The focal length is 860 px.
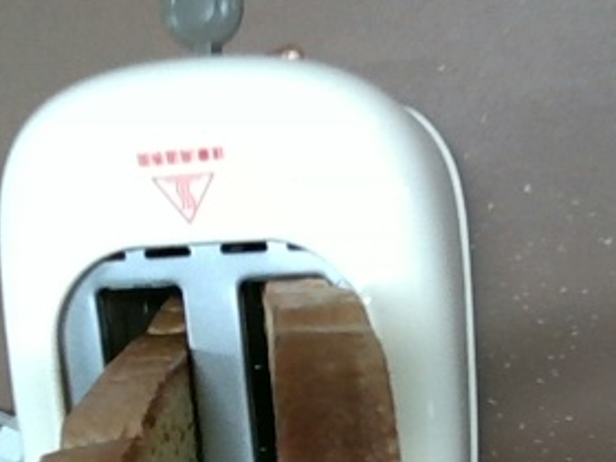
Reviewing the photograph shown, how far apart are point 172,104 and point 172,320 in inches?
2.51

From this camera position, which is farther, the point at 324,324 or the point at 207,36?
the point at 207,36

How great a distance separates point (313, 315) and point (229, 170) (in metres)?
0.062

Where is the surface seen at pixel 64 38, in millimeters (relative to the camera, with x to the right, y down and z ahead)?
(-108, -85, 415)

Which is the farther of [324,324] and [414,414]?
[414,414]

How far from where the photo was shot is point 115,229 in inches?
9.55

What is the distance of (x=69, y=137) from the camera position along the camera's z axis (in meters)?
0.245

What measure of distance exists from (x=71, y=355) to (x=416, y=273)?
10.2 centimetres

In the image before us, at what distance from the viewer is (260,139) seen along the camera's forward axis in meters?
0.234

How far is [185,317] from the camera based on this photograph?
24.7 centimetres

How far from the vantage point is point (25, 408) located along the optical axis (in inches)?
10.00

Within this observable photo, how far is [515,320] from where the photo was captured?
0.382 metres

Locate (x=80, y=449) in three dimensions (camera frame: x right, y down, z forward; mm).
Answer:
(-51, 49, 193)

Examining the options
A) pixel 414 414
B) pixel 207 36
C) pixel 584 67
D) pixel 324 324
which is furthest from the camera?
pixel 584 67

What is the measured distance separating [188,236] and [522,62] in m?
0.200

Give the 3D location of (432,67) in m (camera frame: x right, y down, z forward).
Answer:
(0.055, -0.071, 0.384)

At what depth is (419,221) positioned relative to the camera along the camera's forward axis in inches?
9.27

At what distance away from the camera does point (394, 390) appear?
0.231 meters

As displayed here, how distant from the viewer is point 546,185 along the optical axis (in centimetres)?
37.6

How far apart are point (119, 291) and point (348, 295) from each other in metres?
0.084

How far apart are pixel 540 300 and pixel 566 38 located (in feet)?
0.376

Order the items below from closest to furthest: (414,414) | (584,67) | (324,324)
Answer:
(324,324) < (414,414) < (584,67)
